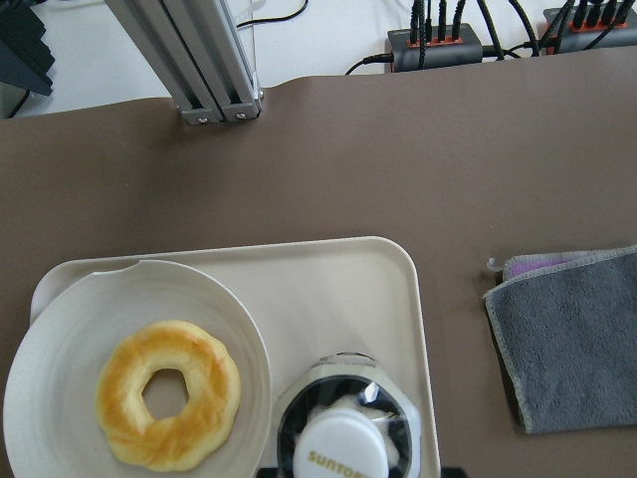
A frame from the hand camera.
is the spot at pixel (170, 459) nearer to camera compared to the spot at pixel (255, 139)
[A] No
[B] Yes
Answer: [B] Yes
I want to know how far the spot at pixel (467, 81) is from the cap at pixel (343, 447).
[A] 33.1 centimetres
[B] 72.5 centimetres
Answer: [A] 33.1 centimetres
How far away does the cap at pixel (343, 447) sit from the point where this was shot?
[A] 17.4 centimetres
[B] 10.9 centimetres
[C] 27.9 centimetres
Answer: [A] 17.4 centimetres
Guess how far the spot at pixel (78, 229) is from the lens.
[A] 80.2 centimetres
[B] 39.0 centimetres
[C] 164.9 centimetres
Answer: [B] 39.0 centimetres
The spot at pixel (467, 81) — depth?
[A] 75.8 centimetres
[B] 39.7 centimetres
Answer: [B] 39.7 centimetres
Check: the spot at pixel (471, 161) nearer than 75 centimetres to camera?
[A] Yes
[B] No
Answer: [A] Yes
How far away does the spot at pixel (197, 262) sit from the point where this was shot?
[A] 199.6 centimetres
[B] 65.4 centimetres
[C] 114.3 centimetres
[D] 37.5 centimetres
Answer: [D] 37.5 centimetres
What's the camera's distance to the spot at pixel (507, 186)?
[A] 37.4 centimetres
[B] 78.3 centimetres
Answer: [A] 37.4 centimetres
